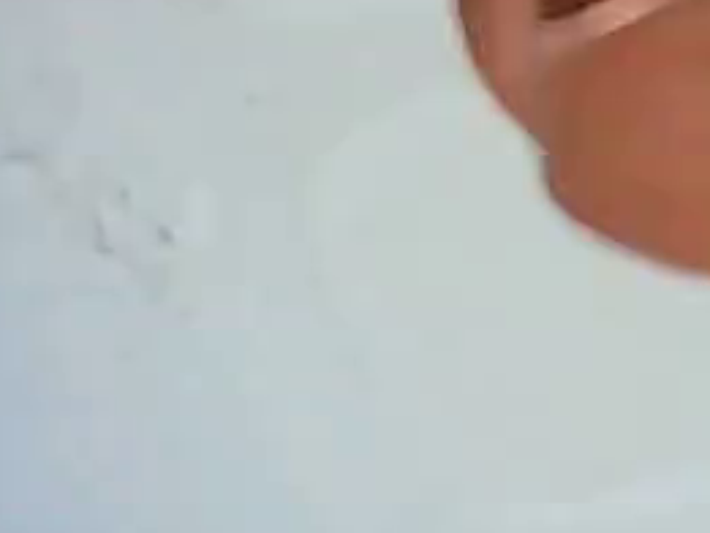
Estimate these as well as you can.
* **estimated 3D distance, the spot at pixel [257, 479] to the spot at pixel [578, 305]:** 8.7cm.
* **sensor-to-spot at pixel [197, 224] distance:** 26.0cm.
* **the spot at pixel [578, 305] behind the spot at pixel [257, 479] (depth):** 3.8cm.
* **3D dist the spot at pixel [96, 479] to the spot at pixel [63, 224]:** 5.1cm.
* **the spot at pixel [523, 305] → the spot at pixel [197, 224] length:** 7.7cm.
